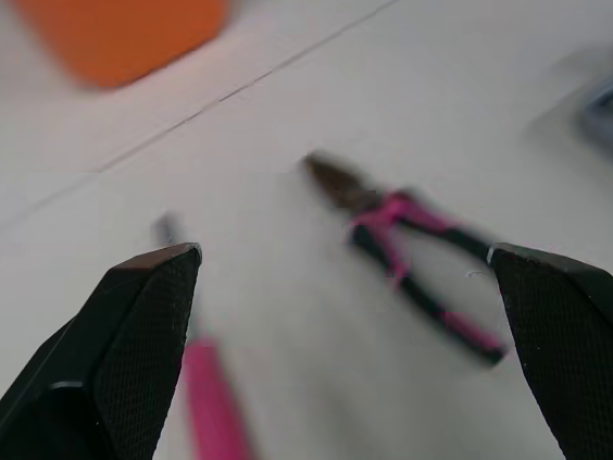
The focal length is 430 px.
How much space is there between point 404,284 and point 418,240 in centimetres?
2.7

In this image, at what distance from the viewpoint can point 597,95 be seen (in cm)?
25.1

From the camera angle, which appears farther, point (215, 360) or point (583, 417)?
point (215, 360)

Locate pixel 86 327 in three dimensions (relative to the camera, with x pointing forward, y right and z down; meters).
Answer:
(0.062, -0.032, 0.014)

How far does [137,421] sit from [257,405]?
0.132 metres

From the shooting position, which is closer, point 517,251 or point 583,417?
point 583,417

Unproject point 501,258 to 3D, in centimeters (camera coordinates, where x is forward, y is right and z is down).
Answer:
(9.6, 4.4, 0.6)

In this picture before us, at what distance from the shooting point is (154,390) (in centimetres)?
7.4

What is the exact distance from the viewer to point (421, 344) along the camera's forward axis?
192 millimetres

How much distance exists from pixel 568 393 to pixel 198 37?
1.246ft

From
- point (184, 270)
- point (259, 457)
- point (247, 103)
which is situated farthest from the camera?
point (247, 103)

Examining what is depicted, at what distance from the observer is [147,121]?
334mm

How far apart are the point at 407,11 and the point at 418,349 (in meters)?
0.302

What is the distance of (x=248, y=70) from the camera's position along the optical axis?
13.77 inches

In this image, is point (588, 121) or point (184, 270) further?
point (588, 121)

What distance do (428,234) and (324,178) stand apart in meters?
0.071

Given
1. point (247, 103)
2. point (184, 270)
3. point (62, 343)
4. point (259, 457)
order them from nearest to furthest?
point (62, 343) → point (184, 270) → point (259, 457) → point (247, 103)

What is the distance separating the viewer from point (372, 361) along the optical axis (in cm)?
19.2

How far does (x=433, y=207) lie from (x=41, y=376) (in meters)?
0.211

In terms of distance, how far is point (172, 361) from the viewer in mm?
83

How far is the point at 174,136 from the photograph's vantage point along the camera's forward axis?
316 millimetres

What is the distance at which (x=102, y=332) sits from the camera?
6.1 centimetres

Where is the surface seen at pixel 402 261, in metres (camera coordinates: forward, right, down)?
(0.216, 0.049, 0.016)
